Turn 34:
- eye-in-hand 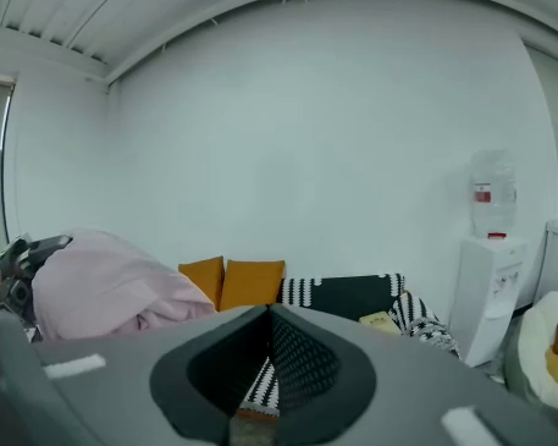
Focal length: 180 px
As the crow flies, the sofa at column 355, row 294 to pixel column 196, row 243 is 1.3 m.
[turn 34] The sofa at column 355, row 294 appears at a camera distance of 1.2 m.
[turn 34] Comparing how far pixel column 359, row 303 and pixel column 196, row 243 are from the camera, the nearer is pixel column 359, row 303.
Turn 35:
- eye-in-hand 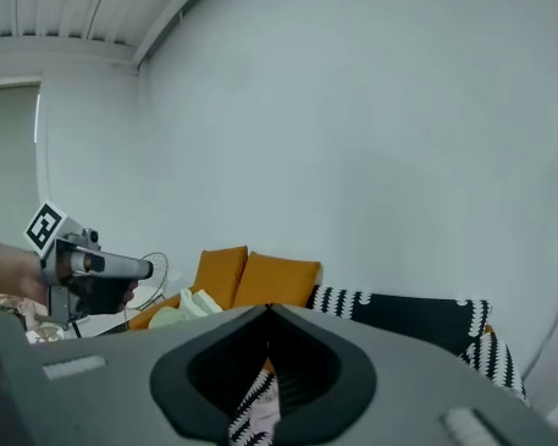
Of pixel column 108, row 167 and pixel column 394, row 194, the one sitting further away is pixel column 108, row 167.
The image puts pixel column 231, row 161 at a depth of 1.1 m.
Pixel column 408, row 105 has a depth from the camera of 0.6 m.
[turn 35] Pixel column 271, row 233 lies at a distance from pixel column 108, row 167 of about 2.0 m.
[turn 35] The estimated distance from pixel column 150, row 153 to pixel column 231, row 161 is 1.3 m.
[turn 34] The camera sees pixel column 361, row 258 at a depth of 1.2 m.
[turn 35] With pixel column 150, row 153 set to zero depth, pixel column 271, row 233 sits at -0.6 m.
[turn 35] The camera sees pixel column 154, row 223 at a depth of 1.8 m.
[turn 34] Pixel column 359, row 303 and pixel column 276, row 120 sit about 1.4 m from each other.
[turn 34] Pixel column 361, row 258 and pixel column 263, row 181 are 0.9 m apart.
